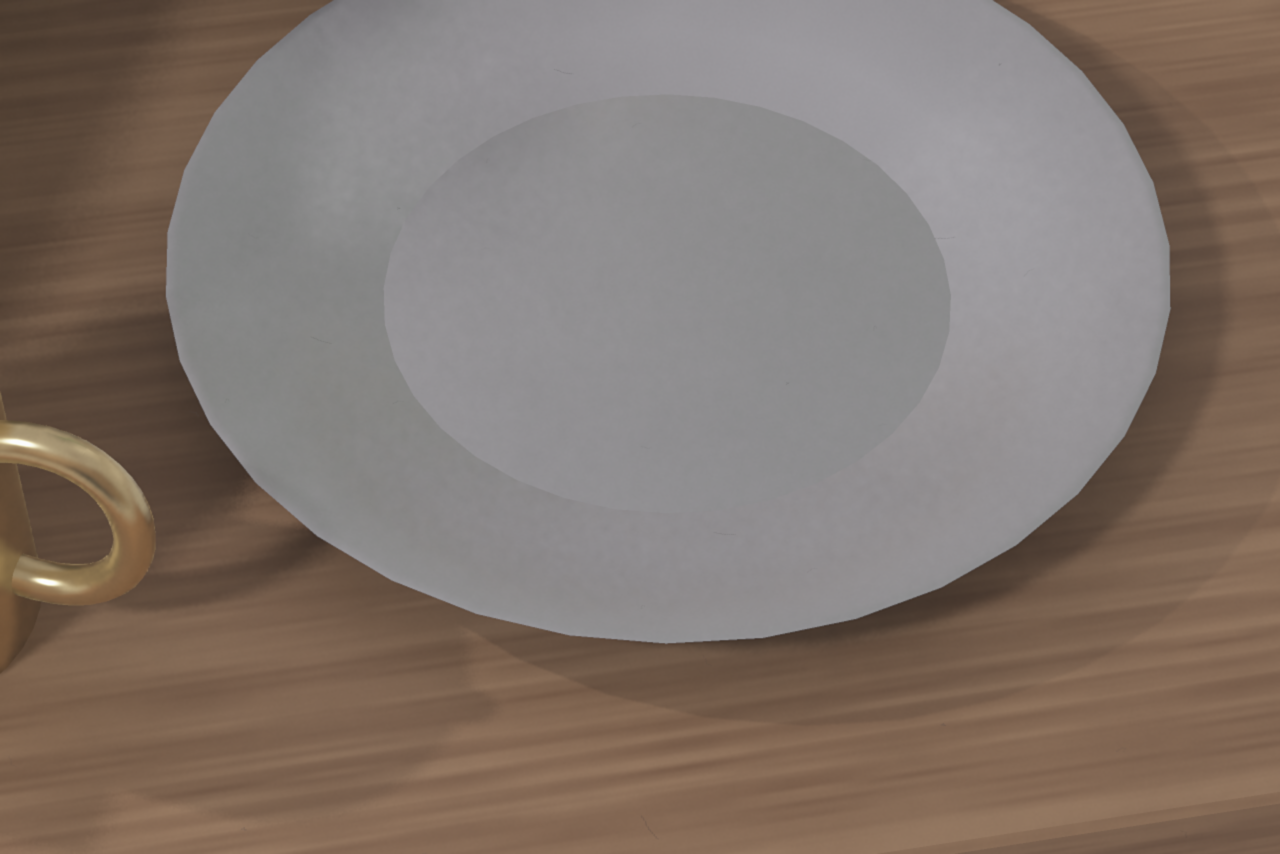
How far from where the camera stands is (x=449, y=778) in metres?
0.744

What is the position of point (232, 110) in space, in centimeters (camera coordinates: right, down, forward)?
(-11.1, -8.6, 85.5)

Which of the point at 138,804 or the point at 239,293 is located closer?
the point at 138,804

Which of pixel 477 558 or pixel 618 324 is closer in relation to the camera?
pixel 477 558

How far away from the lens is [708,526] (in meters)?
0.786

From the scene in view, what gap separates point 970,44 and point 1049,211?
0.063m

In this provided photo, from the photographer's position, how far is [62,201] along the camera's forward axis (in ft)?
2.841

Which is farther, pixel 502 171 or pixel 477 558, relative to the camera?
pixel 502 171

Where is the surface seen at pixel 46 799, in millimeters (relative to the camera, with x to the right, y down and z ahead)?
(-140, 88, 739)

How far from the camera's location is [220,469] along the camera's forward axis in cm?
80.4

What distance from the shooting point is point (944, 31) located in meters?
0.885

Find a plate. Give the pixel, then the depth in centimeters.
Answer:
(668, 299), 83.8 centimeters

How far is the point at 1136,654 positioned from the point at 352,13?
28.9cm

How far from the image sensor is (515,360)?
82.4 cm

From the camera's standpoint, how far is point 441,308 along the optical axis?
836 mm

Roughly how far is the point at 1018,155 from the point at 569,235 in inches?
4.94

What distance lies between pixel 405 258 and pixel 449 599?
0.134 metres

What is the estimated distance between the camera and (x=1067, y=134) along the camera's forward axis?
0.857m
